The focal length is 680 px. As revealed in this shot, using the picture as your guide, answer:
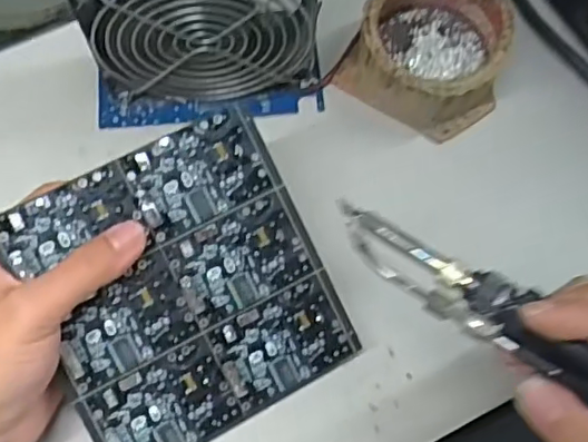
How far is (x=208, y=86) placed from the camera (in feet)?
1.298

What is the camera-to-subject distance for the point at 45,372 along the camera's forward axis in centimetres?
30.3

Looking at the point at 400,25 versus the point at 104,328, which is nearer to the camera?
the point at 104,328

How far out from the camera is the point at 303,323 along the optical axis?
1.137ft

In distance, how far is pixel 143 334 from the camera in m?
0.327

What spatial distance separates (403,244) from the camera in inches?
11.97

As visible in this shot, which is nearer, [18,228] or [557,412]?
[557,412]

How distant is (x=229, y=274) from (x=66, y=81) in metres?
0.177

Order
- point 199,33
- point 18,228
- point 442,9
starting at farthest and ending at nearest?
point 442,9 > point 199,33 > point 18,228

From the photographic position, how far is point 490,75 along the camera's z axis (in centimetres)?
37.8

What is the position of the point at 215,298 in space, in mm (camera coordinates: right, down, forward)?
(-39, 38, 335)

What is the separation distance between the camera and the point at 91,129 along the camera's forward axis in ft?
1.333

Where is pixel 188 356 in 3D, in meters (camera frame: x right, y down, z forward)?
(-0.052, 0.066, 0.333)

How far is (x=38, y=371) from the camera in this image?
298 millimetres

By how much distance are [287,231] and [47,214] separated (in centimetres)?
11.6

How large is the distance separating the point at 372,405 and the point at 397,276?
0.102 meters

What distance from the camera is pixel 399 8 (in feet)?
1.380

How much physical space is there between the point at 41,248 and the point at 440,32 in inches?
10.55

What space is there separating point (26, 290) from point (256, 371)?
0.119 metres

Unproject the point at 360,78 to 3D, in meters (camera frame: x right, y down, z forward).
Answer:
(0.040, -0.087, 0.415)

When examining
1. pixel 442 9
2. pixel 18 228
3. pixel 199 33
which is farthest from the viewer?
pixel 442 9

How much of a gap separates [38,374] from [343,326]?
14.8 cm

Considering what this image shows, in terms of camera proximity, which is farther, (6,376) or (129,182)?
(129,182)
